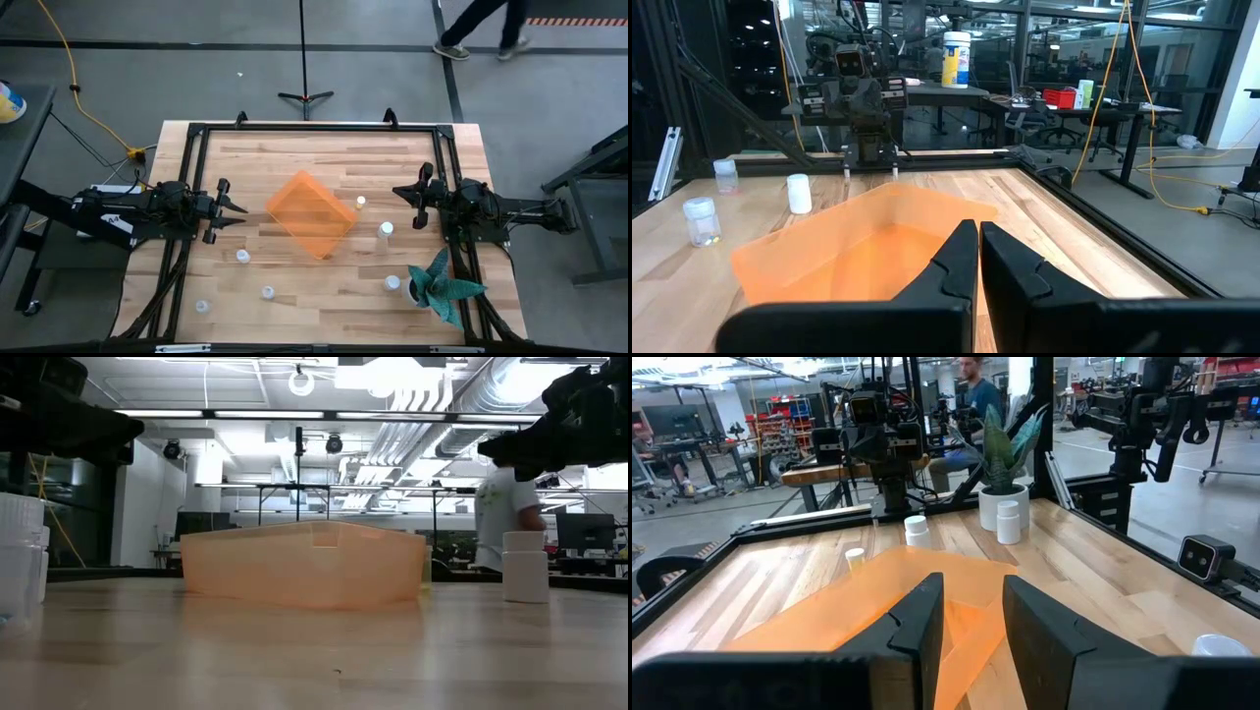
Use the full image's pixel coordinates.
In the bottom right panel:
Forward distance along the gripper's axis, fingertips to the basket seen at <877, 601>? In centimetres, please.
28.3 cm.
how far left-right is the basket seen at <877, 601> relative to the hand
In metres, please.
Left by 0.108 m.
